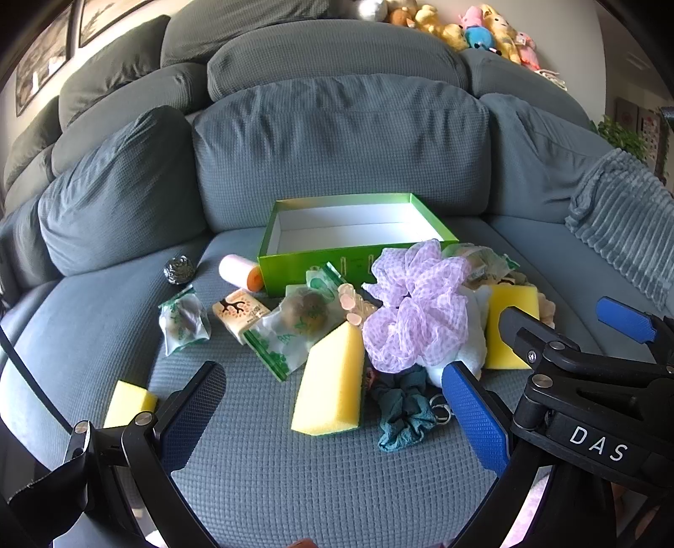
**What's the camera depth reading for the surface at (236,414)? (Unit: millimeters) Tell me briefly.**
Close to 227 mm.

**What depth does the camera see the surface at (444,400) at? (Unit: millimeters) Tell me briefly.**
Estimated at 221 mm.

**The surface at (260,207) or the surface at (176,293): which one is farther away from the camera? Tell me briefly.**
It would be the surface at (260,207).

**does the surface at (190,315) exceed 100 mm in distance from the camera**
yep

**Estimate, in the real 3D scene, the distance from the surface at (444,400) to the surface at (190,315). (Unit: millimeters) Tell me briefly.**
It comes to 296 mm.

